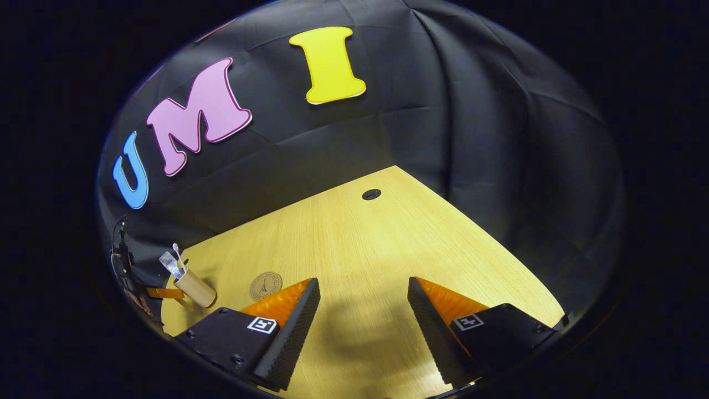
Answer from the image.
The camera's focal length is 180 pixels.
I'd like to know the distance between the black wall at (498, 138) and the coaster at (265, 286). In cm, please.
76.0 cm
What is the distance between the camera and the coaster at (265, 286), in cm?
29.5 cm
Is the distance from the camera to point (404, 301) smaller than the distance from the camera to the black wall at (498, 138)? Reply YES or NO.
YES
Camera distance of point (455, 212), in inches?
12.6 in
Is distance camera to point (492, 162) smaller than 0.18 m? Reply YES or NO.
NO
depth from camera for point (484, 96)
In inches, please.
13.0 in
